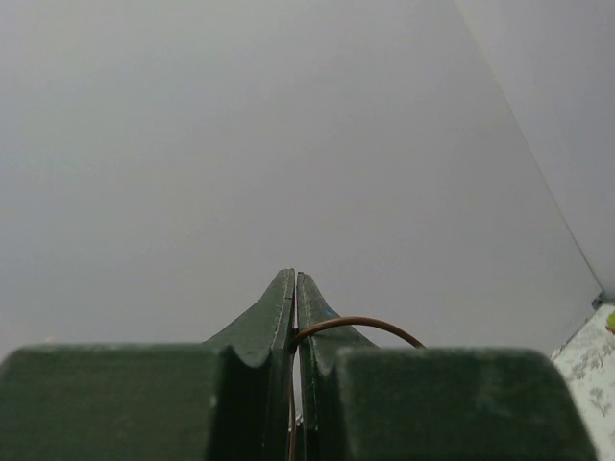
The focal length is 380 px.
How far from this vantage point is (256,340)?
7.9 centimetres

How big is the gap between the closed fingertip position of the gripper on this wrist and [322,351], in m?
0.078

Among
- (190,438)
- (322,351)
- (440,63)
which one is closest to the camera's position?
(190,438)

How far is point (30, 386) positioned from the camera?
0.031 meters

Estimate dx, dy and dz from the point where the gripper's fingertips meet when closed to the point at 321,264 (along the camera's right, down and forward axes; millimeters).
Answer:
(33, 27, 405)

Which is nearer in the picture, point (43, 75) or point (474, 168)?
point (43, 75)

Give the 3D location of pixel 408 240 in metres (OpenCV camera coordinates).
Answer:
(0.175, 0.011, 0.604)

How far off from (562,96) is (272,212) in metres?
0.506

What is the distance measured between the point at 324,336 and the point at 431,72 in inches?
26.10

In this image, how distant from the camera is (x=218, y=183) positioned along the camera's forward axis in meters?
0.517

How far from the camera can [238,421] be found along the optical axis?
3.7 cm

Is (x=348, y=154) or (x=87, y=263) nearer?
(x=87, y=263)

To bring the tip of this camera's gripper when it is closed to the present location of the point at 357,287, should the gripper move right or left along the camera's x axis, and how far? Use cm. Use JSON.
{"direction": "right", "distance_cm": 8.9}

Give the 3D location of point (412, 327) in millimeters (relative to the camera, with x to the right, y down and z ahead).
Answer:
(179, 149, 596)

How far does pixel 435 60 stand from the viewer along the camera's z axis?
637 millimetres

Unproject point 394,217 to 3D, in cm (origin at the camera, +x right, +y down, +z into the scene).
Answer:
(15.0, -2.6, 59.8)

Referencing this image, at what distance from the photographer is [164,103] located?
0.501 meters

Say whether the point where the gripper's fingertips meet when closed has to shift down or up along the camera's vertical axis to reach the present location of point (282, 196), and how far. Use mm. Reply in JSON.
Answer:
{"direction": "up", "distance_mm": 72}

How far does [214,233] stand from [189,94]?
0.193 m

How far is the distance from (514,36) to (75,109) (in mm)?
669

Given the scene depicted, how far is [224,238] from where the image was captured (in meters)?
0.515

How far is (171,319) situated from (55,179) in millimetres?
224

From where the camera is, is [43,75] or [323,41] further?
[323,41]

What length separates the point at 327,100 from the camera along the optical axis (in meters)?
0.573

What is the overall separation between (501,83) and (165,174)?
23.54 inches

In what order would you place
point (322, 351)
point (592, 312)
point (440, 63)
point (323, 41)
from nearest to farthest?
point (322, 351), point (323, 41), point (440, 63), point (592, 312)

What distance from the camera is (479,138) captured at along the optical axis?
0.661 meters
